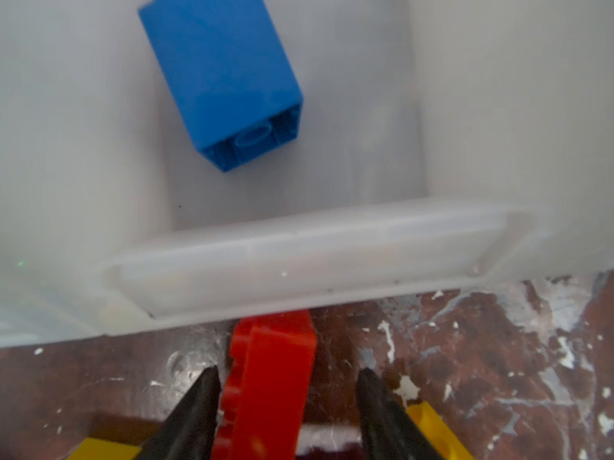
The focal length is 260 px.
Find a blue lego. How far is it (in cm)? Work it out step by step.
Pixel: (228, 77)
Edges: (171, 92), (282, 46)
Span in pixels = sqrt((282 - 171)^2 + (92 - 46)^2) = 120 px
Physical span: about 3.2 cm
Depth = focal length * physical span / span in pixels = 260 * 3.2 / 120 = 6.9 cm
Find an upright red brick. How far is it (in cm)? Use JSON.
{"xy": [272, 350], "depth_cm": 7.5}
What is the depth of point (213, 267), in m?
0.062
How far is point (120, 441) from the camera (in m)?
0.109
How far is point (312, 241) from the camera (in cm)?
6.1
